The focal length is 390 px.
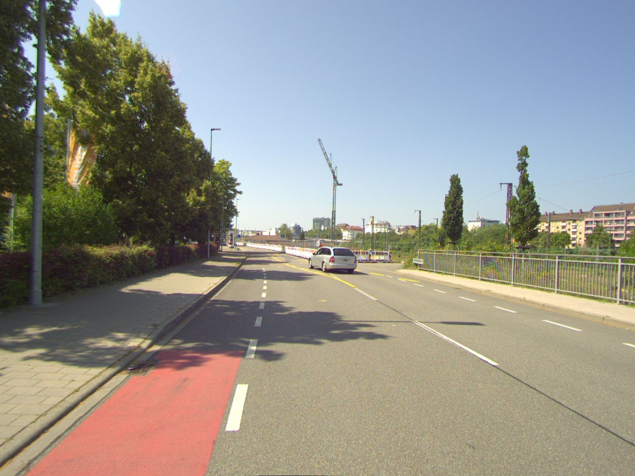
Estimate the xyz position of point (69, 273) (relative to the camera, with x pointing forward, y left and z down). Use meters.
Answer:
(9.05, 5.95, 0.83)

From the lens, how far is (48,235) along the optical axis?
12655 millimetres

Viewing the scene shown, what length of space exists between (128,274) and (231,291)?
4123 millimetres

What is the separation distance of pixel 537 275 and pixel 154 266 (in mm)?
15266

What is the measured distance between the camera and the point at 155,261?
16039 mm

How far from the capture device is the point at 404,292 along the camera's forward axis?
12.5 meters

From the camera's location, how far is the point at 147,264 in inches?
592

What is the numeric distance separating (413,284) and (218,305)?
8767 millimetres

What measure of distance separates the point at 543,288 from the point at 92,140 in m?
17.7

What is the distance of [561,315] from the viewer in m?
9.50

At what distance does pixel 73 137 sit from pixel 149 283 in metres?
8.74

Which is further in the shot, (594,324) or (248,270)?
(248,270)

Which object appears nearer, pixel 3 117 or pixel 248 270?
pixel 3 117

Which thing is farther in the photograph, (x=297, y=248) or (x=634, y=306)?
(x=297, y=248)

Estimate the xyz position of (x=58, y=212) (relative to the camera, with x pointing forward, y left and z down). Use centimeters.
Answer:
(1278, 876, -82)

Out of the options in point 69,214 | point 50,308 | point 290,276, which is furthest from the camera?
point 290,276

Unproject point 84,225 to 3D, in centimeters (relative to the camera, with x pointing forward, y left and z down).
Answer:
(1351, 833, -42)

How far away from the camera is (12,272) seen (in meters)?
6.83

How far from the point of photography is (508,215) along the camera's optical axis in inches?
768

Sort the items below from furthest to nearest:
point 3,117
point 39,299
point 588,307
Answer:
point 588,307
point 3,117
point 39,299

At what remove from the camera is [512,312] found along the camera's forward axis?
378 inches

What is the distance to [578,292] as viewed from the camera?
44.6 feet

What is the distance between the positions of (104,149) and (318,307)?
12173mm
